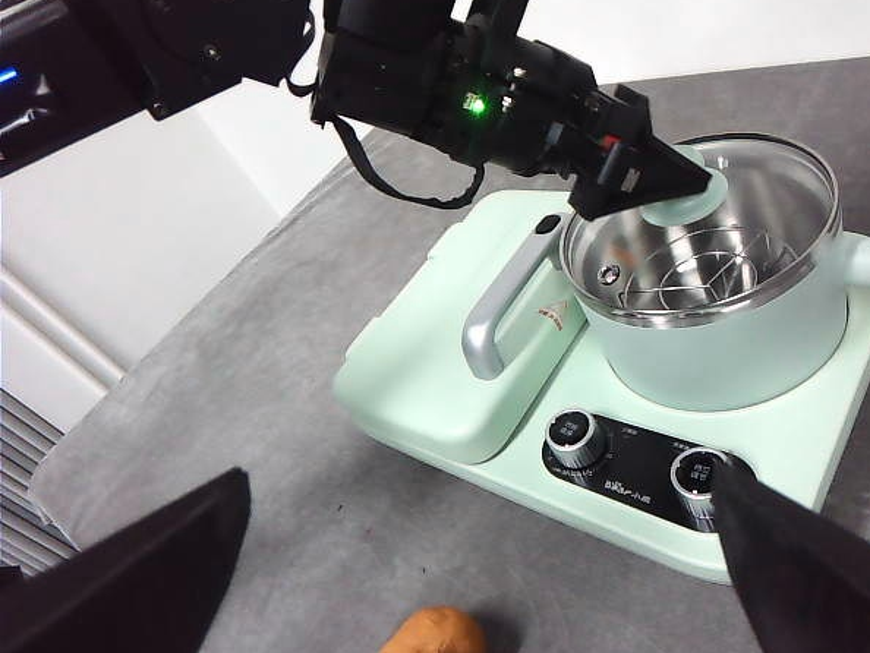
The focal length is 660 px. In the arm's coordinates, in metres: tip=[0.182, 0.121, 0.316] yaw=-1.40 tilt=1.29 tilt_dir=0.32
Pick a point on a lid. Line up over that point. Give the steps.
Lid: pixel (646, 273)
Going straight down, the gripper lands: below the image
Offset right in the image ~ 0.033 m
Offset up in the image ~ 0.253 m
Image right, in the arm's axes = (cos(yaw), sin(yaw)) = (cos(-1.40), sin(-1.40)) = (0.170, -0.985)
Image up, in the arm's axes = (-sin(yaw), cos(yaw)) = (0.985, 0.170)
Move = offset right * image right + offset up * image up = 0.033 * (0.170, -0.985) + 0.253 * (0.985, 0.170) = (0.255, 0.011) m
Goal = tip + move = (0.182, 0.121) + (0.255, 0.011) = (0.437, 0.132) m
Distance to move = sqrt(0.255**2 + 0.011**2) = 0.255 m
Lined up already (within 0.02 m)? 0.255 >= 0.02, so no
